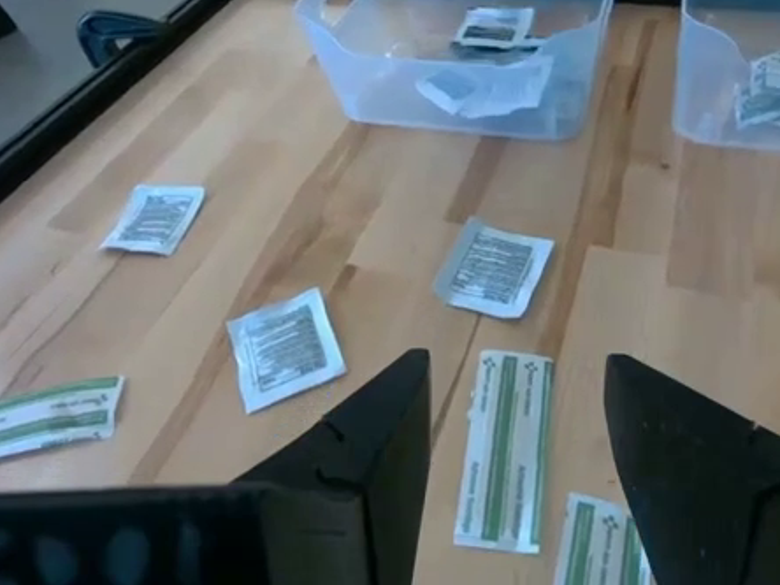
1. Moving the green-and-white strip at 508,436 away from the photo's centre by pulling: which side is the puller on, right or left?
right
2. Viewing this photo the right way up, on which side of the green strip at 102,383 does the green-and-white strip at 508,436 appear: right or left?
right
